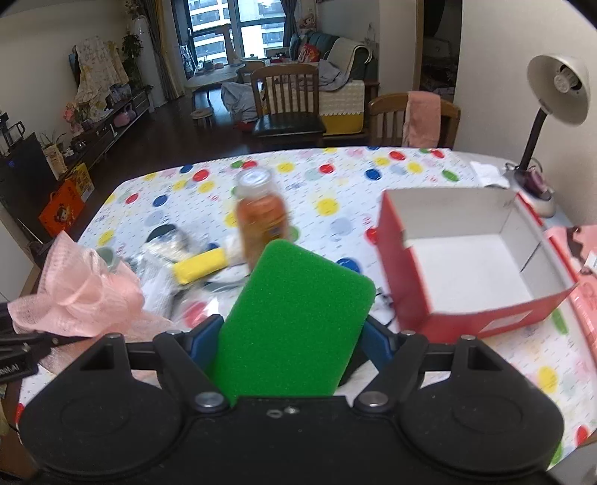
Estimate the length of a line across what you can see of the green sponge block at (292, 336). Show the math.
Real size: about 6.3 cm
Edges: (231, 309), (348, 361)
Size in the image = sqrt((348 - 231)^2 + (361 - 309)^2) = 128 px
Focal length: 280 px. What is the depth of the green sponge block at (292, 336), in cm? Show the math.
Depth = focal length * real size / size in the image = 280 * 6.3 / 128 = 13.8 cm
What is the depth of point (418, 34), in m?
1.377
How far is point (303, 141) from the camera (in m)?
1.625
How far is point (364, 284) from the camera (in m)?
0.141
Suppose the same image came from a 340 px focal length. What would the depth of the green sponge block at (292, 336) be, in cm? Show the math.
Depth = focal length * real size / size in the image = 340 * 6.3 / 128 = 16.7 cm
